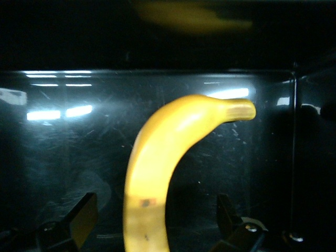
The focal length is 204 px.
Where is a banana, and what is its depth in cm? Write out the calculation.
Position in the image: (157, 157)
Edge pixels: (123, 239), (213, 98)
Apparent span = √((213 - 123)² + (239 - 98)²) = 167 px
Physical span ≈ 12.4 cm
Depth = focal length · physical span / apparent span = 204 · 12.4 / 167 = 15.1 cm
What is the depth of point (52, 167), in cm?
18.1
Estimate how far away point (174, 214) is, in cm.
18.6
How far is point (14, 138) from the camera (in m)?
0.178
